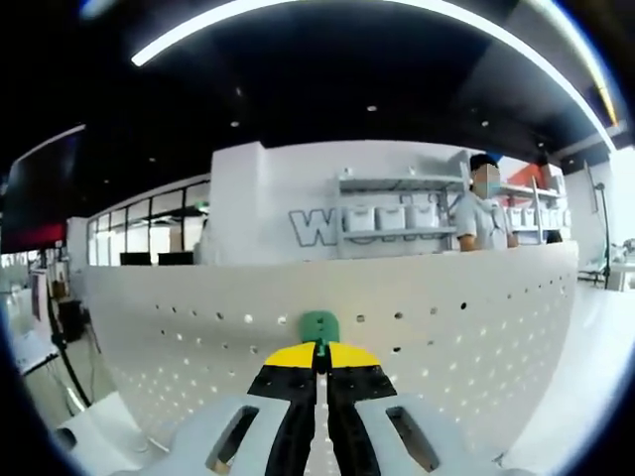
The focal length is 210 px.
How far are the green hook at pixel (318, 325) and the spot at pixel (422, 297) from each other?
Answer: 0.07 m
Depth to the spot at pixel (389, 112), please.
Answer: 2.03 m
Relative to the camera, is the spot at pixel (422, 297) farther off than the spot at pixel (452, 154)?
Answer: no
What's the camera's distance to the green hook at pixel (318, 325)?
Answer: 0.13 m
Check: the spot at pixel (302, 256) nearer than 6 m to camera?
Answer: yes
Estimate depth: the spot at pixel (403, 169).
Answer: 2.54 m
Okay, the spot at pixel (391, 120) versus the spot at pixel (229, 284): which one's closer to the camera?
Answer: the spot at pixel (229, 284)
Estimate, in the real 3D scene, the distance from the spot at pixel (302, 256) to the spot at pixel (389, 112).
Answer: 2.10 m
